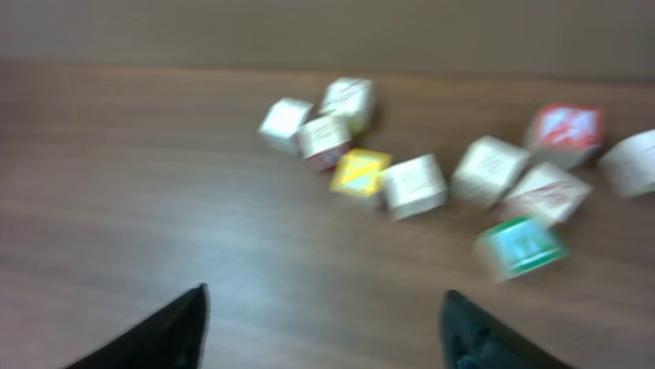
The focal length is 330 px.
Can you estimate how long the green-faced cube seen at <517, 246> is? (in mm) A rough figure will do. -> 46mm.
